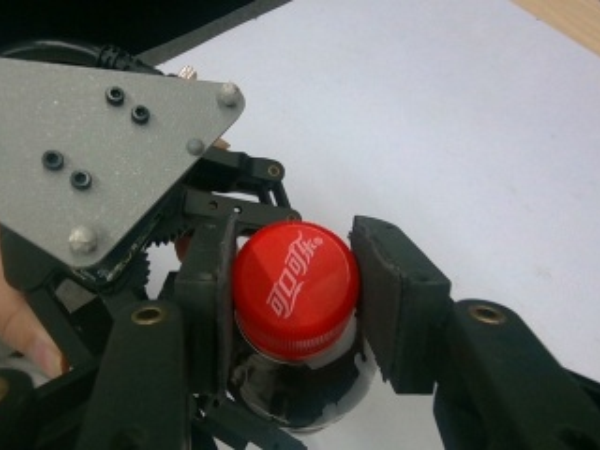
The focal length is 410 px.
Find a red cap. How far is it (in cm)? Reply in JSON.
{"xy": [295, 285], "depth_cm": 8.6}
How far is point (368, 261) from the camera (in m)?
0.089
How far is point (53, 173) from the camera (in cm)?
9.2
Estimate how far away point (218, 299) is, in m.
0.073
